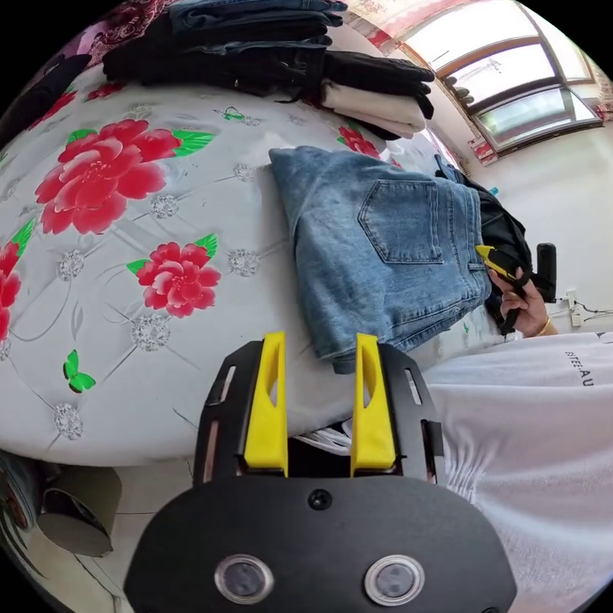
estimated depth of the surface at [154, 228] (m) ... 0.175
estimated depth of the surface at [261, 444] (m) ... 0.061
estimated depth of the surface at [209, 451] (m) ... 0.057
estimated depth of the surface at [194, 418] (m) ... 0.151
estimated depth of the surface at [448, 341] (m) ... 0.398
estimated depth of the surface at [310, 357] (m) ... 0.230
